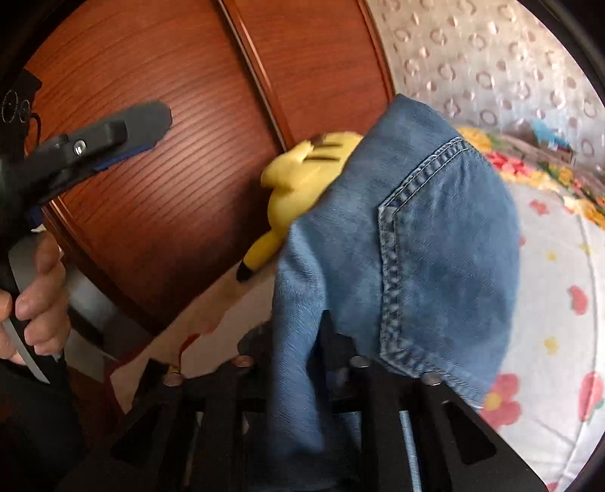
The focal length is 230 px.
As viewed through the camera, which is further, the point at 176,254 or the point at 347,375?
the point at 176,254

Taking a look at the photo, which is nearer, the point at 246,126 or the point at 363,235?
the point at 363,235

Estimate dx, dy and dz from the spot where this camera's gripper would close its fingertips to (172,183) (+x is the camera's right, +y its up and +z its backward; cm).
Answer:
(-33.6, 23.8, -40.2)

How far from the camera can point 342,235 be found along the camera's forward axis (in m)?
0.118

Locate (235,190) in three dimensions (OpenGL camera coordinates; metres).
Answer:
(-0.189, 0.207, -0.657)

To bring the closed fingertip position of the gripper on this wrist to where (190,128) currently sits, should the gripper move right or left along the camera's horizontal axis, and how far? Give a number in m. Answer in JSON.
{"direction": "left", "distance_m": 0.288}

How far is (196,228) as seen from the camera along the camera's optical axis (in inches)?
24.69

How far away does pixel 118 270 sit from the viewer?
50.9 centimetres

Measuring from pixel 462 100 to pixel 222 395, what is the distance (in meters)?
2.115

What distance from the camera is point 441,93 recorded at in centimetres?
125.0

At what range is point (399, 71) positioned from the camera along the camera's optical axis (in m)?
1.355

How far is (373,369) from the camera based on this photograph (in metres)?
0.074

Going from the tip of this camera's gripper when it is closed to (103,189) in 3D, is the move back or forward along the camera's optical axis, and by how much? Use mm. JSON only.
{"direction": "forward", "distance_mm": 283}

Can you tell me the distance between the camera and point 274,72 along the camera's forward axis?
0.536m

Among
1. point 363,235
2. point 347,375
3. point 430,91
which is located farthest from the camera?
point 430,91

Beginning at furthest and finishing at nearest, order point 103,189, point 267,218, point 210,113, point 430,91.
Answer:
point 430,91 > point 267,218 > point 210,113 > point 103,189

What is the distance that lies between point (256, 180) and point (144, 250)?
0.393m

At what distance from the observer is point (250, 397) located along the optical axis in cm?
7.2

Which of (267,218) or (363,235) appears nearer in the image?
(363,235)

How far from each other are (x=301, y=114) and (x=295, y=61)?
0.196 meters

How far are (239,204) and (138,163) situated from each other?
33.1 centimetres

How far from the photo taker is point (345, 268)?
0.378 ft

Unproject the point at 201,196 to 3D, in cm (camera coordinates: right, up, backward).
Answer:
(-27.3, 17.6, -60.0)

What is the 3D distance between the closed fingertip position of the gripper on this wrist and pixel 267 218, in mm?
672

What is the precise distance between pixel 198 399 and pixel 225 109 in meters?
0.677

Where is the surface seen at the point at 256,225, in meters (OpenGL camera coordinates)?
(-0.139, 0.112, -0.754)

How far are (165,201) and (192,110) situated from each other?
258 mm
